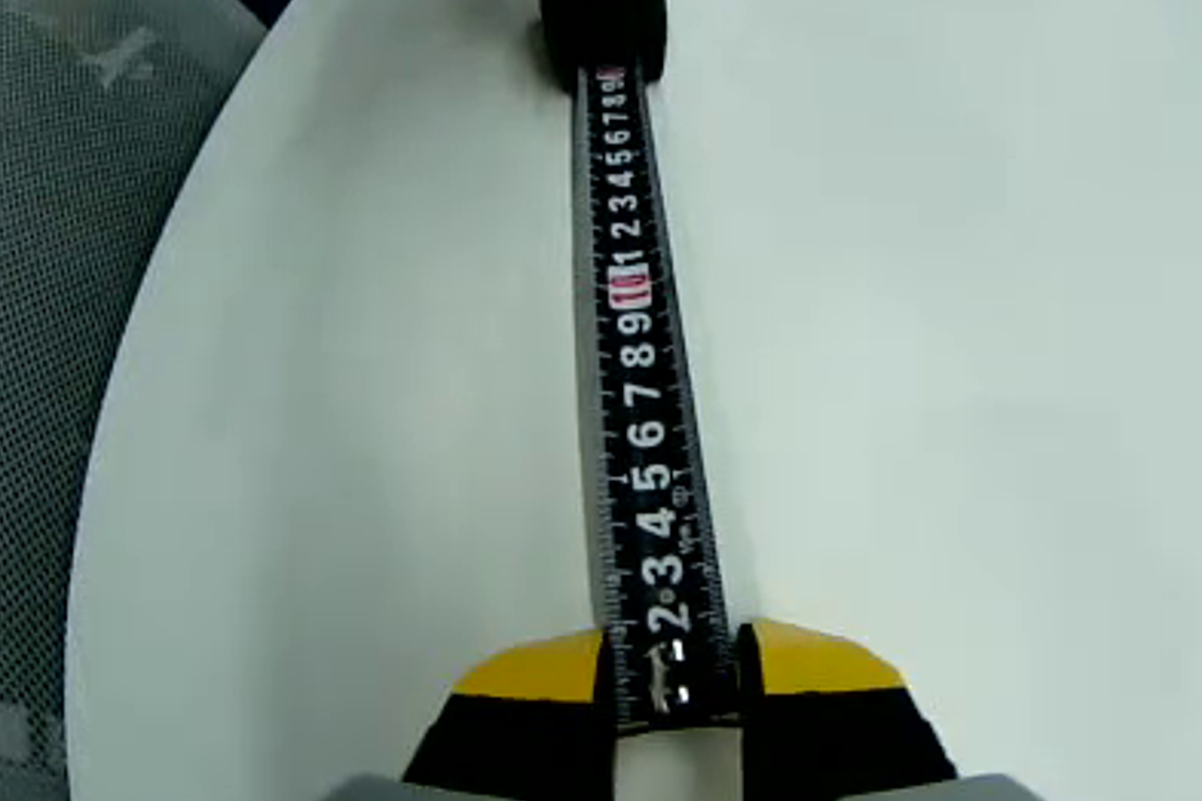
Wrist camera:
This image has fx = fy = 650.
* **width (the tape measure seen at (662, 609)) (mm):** 24
